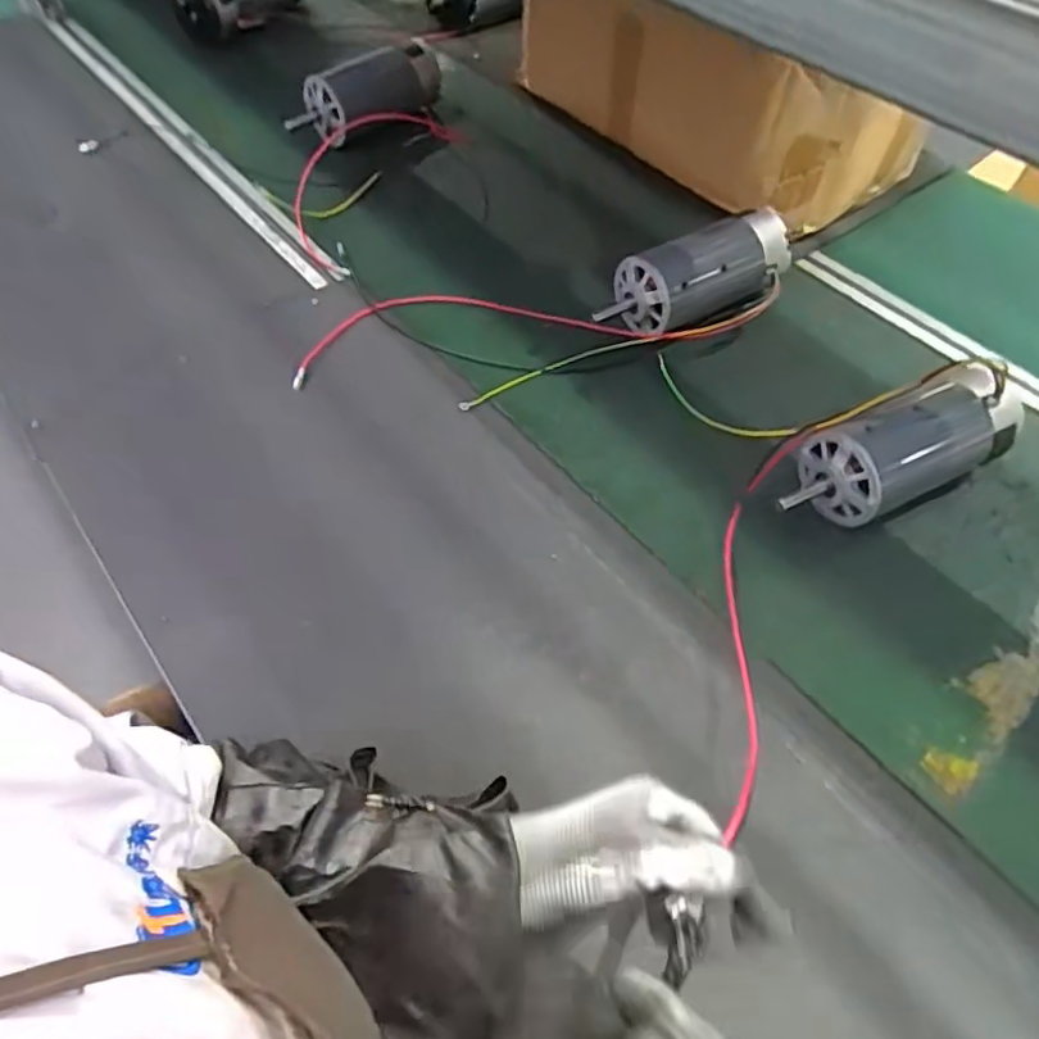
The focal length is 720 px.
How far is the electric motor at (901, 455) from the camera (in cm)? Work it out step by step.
Edge pixels: (779, 508), (1016, 392)
Actual span ~ 21.6 cm
Apparent span = sqrt((1016 - 779)**2 + (508 - 392)**2) = 264 px
Depth = focal length * actual span / apparent span = 720 * 21.6 / 264 = 58.9 cm
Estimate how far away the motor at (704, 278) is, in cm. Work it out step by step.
Edge pixels: (593, 320), (788, 241)
Actual span ~ 21.1 cm
Apparent span = sqrt((788 - 593)**2 + (320 - 241)**2) = 210 px
Depth = focal length * actual span / apparent span = 720 * 21.1 / 210 = 72.3 cm
